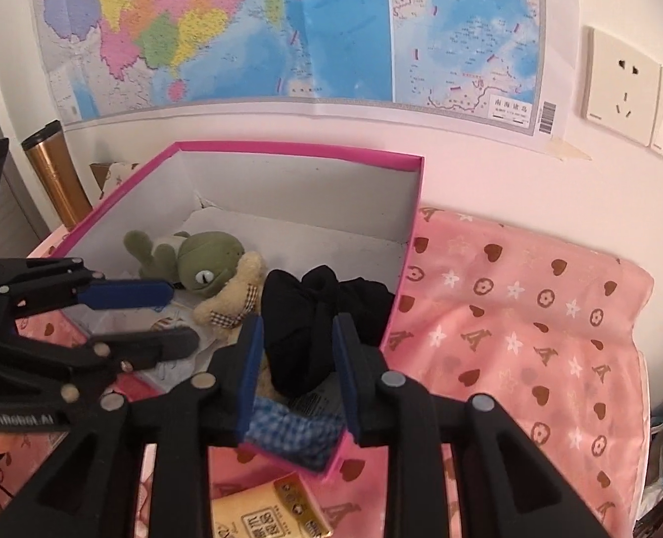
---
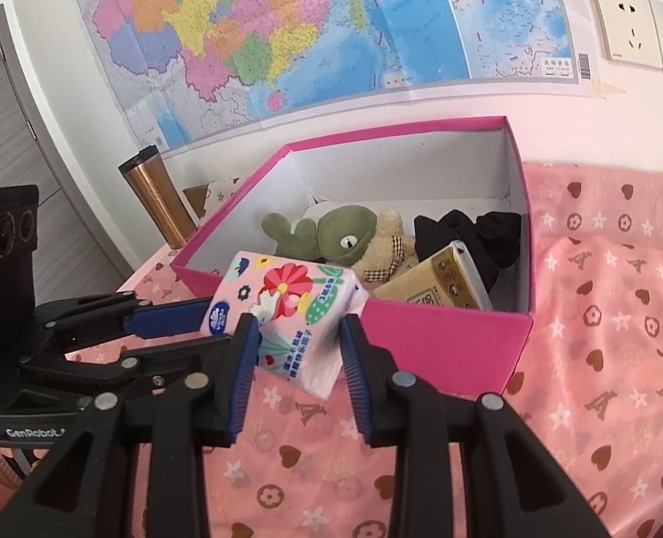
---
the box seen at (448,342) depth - 155 millimetres.
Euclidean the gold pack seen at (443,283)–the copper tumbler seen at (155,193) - 492 millimetres.
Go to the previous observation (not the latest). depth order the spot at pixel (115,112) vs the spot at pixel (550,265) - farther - The spot at pixel (115,112).
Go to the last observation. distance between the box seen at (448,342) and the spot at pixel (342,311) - 72 millimetres.
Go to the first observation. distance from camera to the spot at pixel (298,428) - 139 millimetres.
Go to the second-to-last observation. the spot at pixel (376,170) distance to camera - 259 millimetres.
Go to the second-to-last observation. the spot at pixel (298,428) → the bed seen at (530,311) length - 260 millimetres.
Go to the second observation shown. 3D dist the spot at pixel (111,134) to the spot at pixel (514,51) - 1000 millimetres.
